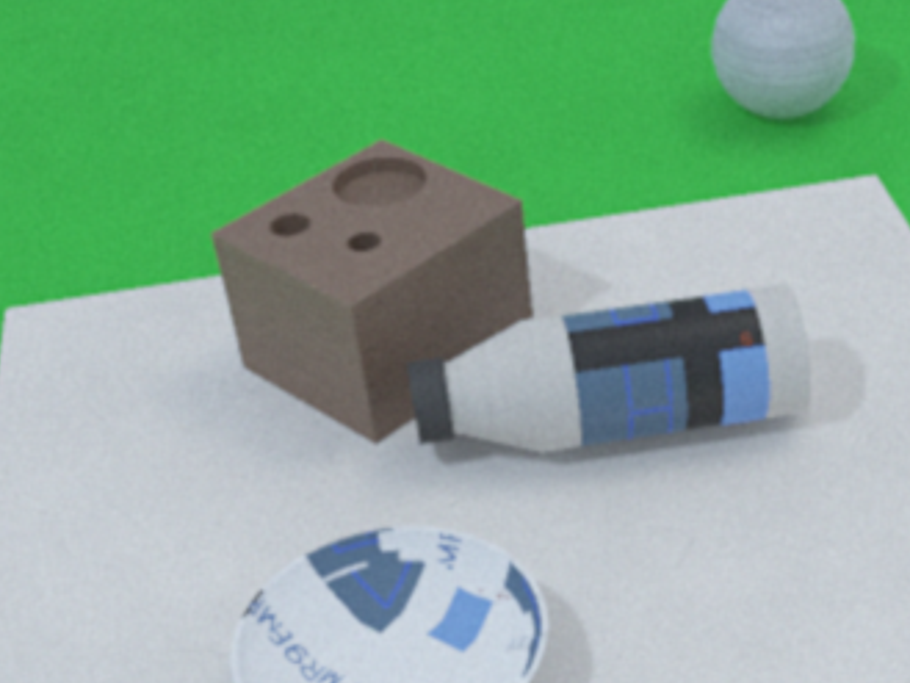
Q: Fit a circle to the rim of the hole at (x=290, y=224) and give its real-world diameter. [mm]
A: About 16 millimetres.
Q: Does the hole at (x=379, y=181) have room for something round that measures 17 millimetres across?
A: Yes.
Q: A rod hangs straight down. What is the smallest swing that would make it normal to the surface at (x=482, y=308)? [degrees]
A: About 90 deg.
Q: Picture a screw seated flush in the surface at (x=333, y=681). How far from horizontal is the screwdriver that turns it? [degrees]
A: About 90 deg.
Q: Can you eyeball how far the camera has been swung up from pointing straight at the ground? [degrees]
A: About 54 deg.
